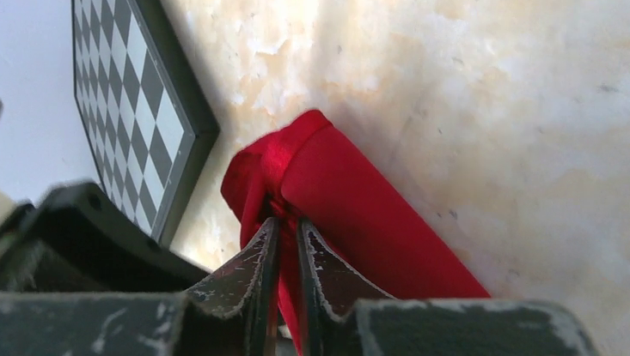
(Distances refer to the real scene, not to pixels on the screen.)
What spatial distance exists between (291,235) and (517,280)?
0.077m

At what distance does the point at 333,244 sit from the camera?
0.132 m

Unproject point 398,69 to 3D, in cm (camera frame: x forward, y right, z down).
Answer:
(11.9, 2.6, -3.5)

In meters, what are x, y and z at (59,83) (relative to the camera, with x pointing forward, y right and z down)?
(0.531, -0.382, -0.141)

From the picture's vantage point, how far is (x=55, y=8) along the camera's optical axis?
1.609 feet

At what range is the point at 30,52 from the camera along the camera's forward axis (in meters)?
0.494

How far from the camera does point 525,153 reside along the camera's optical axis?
0.095 m

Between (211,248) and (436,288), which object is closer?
(436,288)

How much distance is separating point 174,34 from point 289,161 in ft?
0.559

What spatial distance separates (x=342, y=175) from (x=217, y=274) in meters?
0.057

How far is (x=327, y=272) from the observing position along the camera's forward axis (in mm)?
90

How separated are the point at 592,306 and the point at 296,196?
8.8 cm

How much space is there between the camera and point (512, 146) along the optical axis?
3.83 inches

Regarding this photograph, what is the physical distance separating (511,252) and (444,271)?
0.020m

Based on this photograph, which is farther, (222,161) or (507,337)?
(222,161)

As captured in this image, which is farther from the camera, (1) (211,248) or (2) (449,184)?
(1) (211,248)

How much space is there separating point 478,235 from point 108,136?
388 millimetres

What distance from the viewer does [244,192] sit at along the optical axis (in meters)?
0.151

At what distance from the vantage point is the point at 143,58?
0.248 metres

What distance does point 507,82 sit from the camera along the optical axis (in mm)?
95

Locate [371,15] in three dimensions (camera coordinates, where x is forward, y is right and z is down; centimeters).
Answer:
(12.3, 1.9, -5.4)

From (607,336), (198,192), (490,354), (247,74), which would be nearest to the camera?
(490,354)

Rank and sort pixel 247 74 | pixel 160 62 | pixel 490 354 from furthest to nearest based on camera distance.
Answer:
pixel 160 62
pixel 247 74
pixel 490 354
